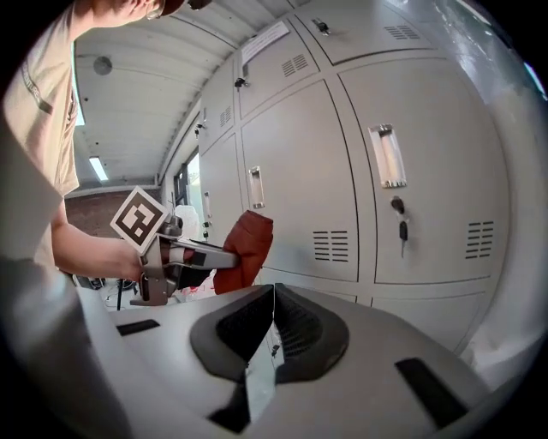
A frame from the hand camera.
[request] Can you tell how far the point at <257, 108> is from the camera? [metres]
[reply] 0.293
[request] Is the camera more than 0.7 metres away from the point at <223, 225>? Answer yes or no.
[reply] No.
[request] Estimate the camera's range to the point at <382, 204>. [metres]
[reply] 0.173
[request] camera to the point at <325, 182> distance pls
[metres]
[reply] 0.224
